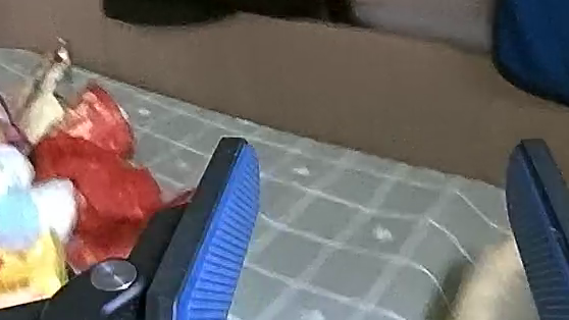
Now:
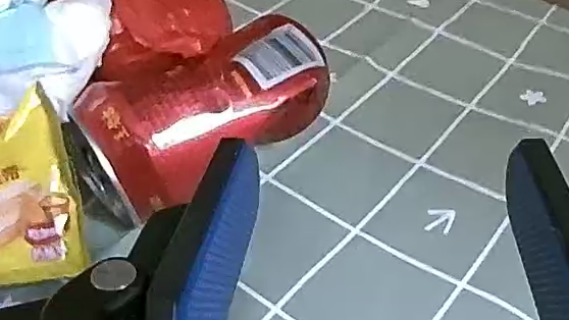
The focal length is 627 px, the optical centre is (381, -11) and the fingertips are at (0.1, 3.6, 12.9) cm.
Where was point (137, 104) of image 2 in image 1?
[100, 253]
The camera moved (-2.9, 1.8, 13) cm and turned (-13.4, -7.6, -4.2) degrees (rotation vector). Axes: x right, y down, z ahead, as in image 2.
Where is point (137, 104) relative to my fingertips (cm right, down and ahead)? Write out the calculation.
Same point in image 1: (100, 253)
Lens distortion: too large to triangulate
Depth: about 21.0 cm
Right of the camera: about -8.7 cm
Down from the camera: about 4.1 cm
From the fingertips = (right, down, depth) - fingertips = (-8.7, 4.1, 21.0) - (0.1, 3.6, 12.9) = (-8.8, 0.5, 8.1) cm
If I closed now, would that point be between the fingertips? no
